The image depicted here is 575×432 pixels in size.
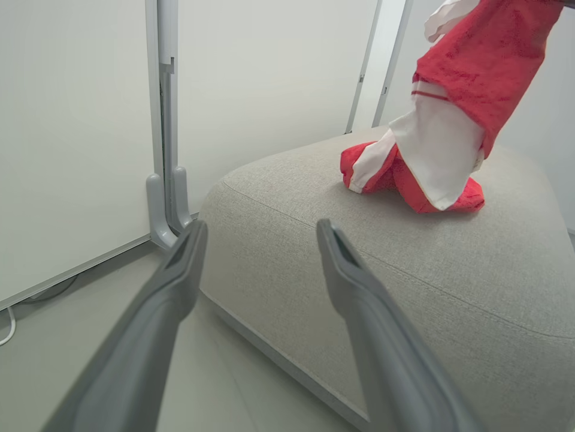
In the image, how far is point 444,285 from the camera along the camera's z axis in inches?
12.75

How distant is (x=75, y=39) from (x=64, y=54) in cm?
3.2

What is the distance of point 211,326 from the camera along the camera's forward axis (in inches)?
25.01

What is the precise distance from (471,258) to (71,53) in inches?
26.41

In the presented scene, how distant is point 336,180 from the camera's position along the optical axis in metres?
0.478

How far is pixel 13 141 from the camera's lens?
0.433m

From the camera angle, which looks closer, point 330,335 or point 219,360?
point 330,335

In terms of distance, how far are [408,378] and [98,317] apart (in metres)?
0.721

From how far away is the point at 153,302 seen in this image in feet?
0.237

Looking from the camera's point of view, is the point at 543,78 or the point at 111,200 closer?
the point at 111,200

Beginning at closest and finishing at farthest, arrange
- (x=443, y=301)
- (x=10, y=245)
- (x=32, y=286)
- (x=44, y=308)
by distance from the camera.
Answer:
(x=443, y=301)
(x=10, y=245)
(x=32, y=286)
(x=44, y=308)

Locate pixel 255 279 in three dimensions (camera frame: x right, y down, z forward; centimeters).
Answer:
(-4.9, 9.7, 44.9)

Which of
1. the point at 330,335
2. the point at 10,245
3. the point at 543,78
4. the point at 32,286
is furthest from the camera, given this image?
the point at 543,78

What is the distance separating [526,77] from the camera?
274 millimetres

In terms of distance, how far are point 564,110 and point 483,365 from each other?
122.0 cm

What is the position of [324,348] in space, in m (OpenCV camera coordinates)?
(0.051, 0.180, 0.405)

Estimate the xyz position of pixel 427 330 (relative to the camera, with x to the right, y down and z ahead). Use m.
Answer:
(0.149, 0.122, 0.320)

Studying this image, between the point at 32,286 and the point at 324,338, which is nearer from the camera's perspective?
the point at 324,338

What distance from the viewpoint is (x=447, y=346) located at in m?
0.311

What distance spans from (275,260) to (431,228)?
0.686 feet

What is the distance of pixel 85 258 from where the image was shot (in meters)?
0.622

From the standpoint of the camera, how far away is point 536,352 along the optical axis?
0.283 meters

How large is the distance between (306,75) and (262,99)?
250mm
